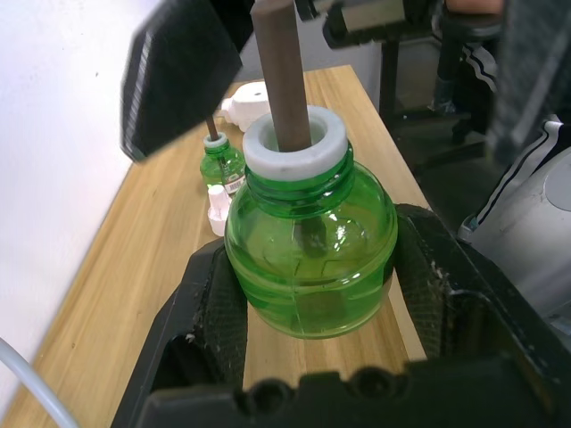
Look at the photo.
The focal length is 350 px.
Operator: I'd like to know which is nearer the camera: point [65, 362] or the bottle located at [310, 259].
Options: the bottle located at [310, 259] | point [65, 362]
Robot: the bottle located at [310, 259]
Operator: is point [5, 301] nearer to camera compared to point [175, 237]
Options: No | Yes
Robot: Yes
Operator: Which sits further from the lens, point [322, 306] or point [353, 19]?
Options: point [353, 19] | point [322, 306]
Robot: point [353, 19]
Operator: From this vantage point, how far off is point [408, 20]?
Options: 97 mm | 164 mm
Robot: 97 mm
